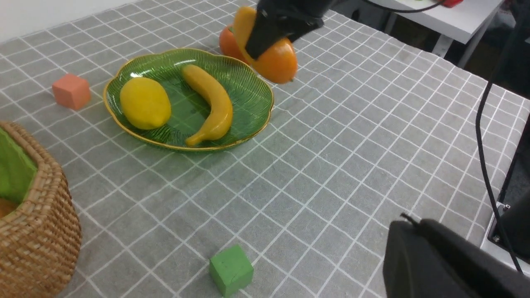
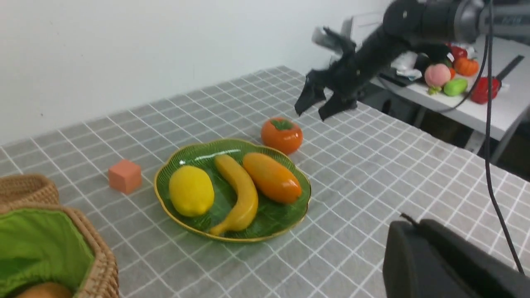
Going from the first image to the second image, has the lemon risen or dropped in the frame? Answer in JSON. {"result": "dropped"}
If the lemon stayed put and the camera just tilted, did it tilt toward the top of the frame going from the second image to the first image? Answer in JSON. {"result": "no"}
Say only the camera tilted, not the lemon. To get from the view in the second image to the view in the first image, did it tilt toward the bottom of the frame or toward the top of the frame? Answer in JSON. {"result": "toward the bottom of the frame"}
